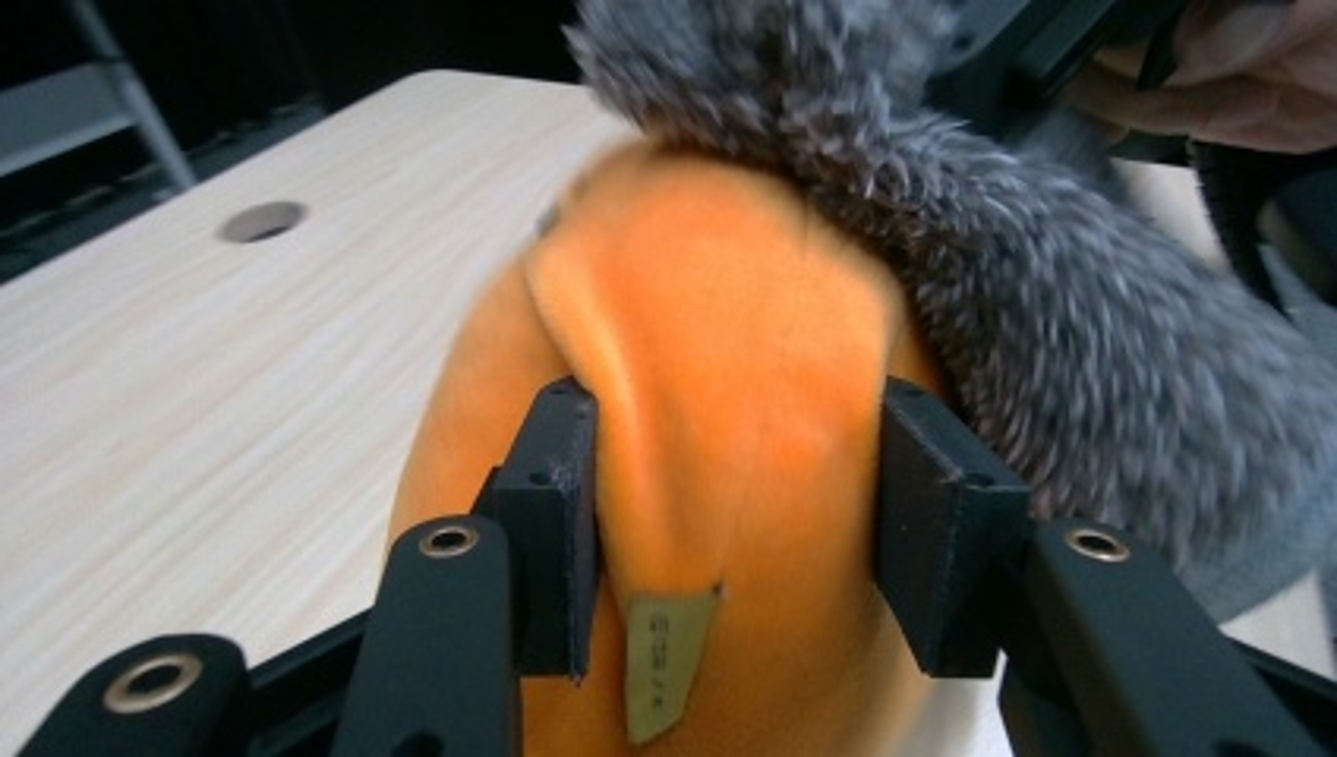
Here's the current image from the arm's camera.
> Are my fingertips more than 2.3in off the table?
yes
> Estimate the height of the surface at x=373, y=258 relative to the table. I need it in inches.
~0.0in
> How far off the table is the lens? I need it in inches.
~8.0in
